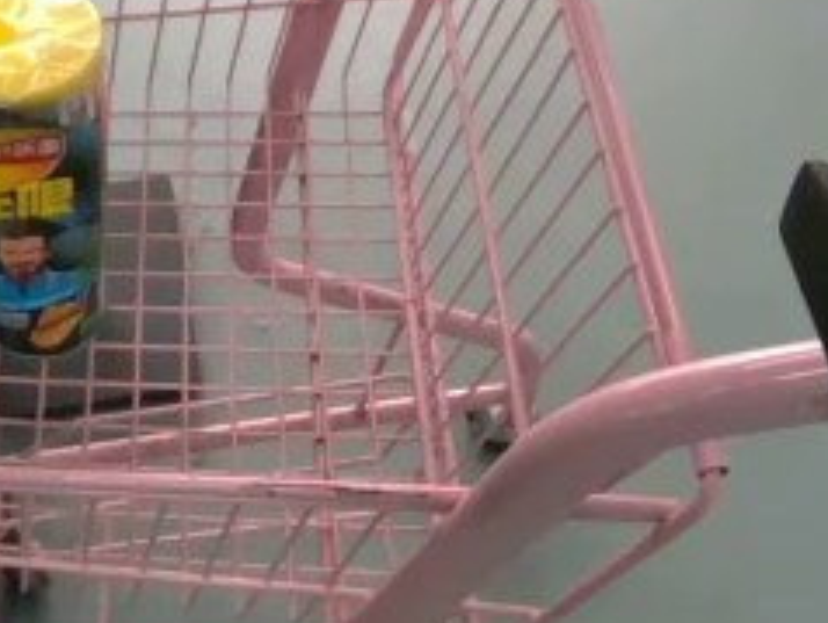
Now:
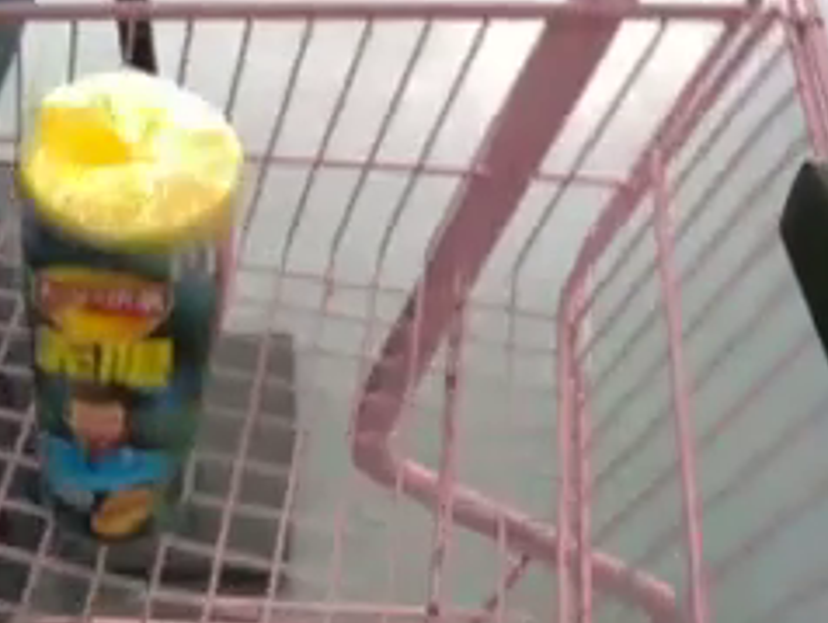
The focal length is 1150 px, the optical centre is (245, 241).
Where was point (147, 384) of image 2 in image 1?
[58, 214]
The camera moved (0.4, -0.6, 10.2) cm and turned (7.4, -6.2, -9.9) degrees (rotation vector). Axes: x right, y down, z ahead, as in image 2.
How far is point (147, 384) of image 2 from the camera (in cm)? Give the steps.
Same point in image 1: (58, 214)
Lens distortion: small
Without the rotation = (58, 214) rotated by (-7.4, 6.2, 9.9) degrees = (178, 341)
Shift in y = 341 - 384 = -43 px
Pixels from centre = 341 - 241 = 100 px
Depth = (focal length * move down - pixels from centre * move ahead) / shift = (1150 * (-0.6) - 100 * 10.2) / (-43) = (-690 - 1020) / (-43) = -1710 / (-43) = 39.8 cm
